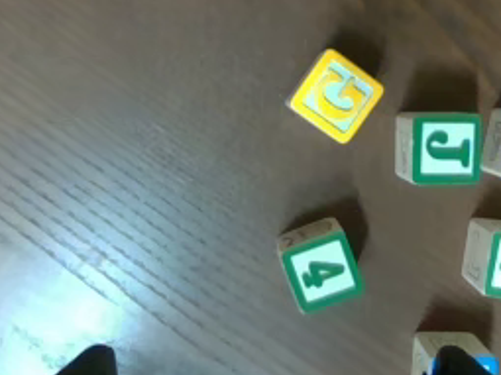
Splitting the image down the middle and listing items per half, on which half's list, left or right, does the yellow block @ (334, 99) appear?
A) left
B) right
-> B
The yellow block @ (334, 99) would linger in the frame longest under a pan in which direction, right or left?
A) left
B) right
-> B
